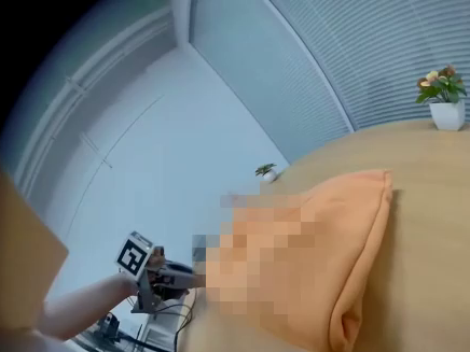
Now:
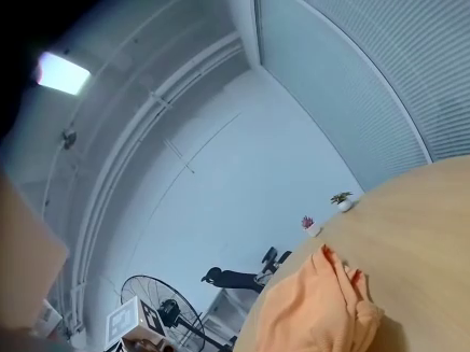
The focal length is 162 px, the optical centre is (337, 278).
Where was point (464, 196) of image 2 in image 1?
[373, 152]
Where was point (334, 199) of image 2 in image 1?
[259, 171]
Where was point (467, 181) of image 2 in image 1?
[378, 141]
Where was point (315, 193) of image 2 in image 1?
[242, 173]
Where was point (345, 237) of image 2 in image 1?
[270, 202]
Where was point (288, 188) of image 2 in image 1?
[213, 171]
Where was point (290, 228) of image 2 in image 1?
[219, 214]
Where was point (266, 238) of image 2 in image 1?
[194, 228]
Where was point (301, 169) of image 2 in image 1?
[226, 149]
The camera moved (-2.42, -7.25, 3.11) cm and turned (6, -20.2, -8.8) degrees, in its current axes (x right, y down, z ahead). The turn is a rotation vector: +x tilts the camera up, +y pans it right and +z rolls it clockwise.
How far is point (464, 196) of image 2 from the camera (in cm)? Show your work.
Match in image 1: (373, 152)
Lens distortion: too large to triangulate
Estimated depth ≈ 26.7 cm
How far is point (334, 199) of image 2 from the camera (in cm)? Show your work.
Match in image 1: (259, 171)
Lens distortion: too large to triangulate
Estimated depth ≈ 62.5 cm
